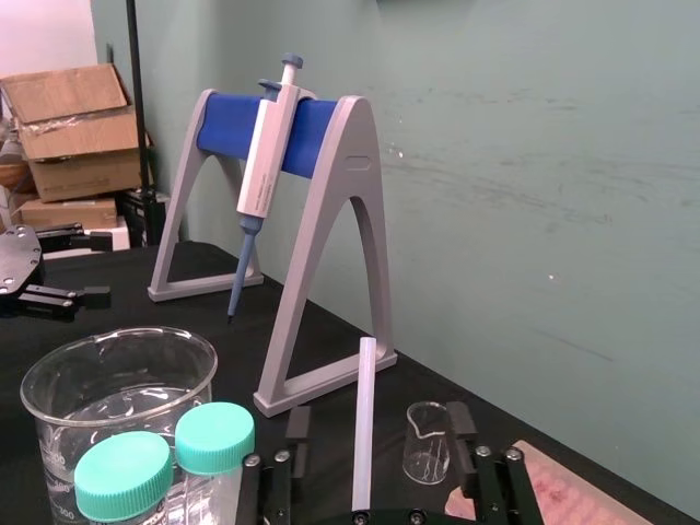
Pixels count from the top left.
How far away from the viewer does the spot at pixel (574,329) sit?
24 inches
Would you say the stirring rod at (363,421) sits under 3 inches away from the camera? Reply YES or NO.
NO
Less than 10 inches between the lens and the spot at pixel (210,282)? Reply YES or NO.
NO
